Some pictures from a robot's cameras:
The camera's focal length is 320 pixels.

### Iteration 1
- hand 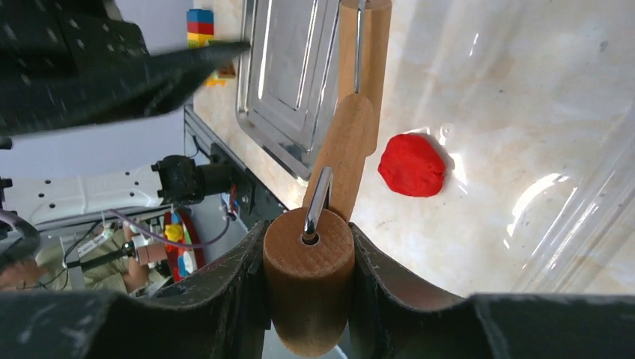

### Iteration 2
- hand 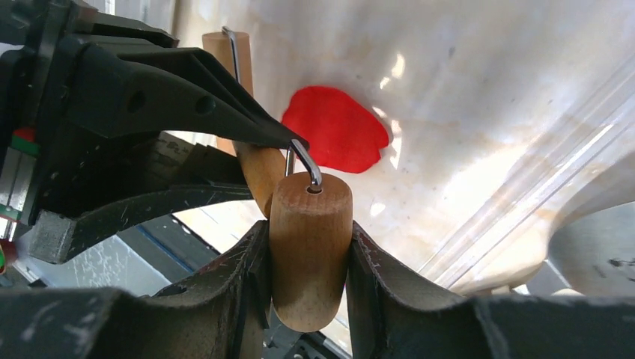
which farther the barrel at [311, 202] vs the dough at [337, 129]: the dough

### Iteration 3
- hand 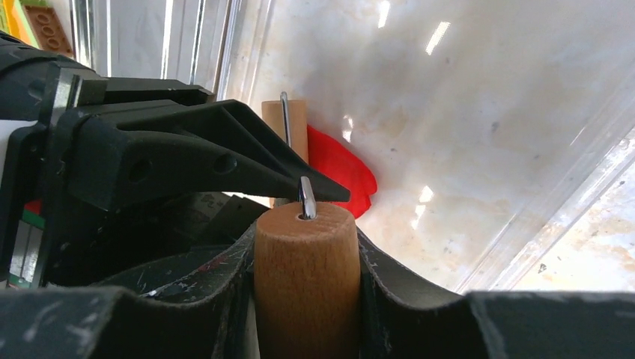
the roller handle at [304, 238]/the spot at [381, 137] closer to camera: the roller handle at [304, 238]
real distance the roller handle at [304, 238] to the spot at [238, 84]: 222 mm
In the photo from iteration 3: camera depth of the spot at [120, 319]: 37 mm
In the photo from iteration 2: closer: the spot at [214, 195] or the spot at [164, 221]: the spot at [214, 195]
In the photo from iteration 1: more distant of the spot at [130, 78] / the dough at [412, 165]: the dough at [412, 165]
